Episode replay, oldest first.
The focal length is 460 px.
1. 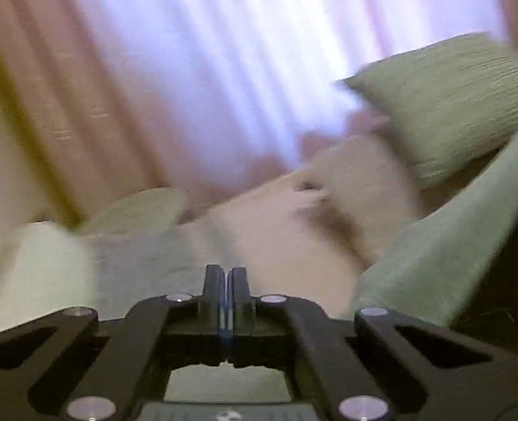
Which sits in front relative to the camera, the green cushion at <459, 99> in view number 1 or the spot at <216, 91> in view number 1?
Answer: the green cushion at <459, 99> in view number 1
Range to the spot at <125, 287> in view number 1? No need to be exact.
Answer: 1105 mm
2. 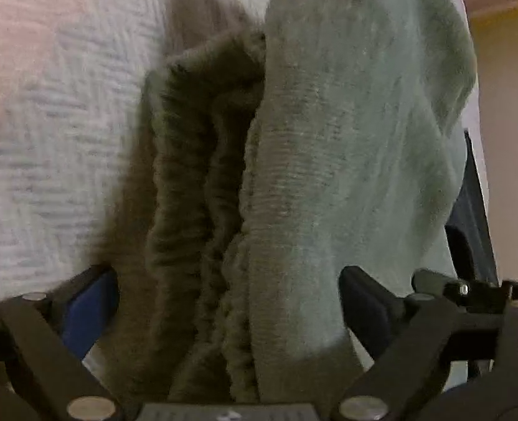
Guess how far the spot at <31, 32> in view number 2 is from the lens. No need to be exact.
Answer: 118 mm
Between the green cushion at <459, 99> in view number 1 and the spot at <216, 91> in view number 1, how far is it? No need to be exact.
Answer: 1068 mm
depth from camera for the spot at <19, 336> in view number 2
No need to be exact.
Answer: 79 mm
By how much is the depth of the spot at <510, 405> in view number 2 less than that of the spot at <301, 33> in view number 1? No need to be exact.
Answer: 1604 mm
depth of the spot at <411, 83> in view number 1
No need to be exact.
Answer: 907 mm
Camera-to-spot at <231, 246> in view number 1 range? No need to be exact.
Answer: 1196 mm
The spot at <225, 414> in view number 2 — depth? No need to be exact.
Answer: 64 mm
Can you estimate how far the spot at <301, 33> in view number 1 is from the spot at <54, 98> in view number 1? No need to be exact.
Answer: 983 mm
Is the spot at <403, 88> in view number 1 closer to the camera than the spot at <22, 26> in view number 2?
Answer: no
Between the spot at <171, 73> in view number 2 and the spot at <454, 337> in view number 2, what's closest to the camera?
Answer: the spot at <454, 337> in view number 2
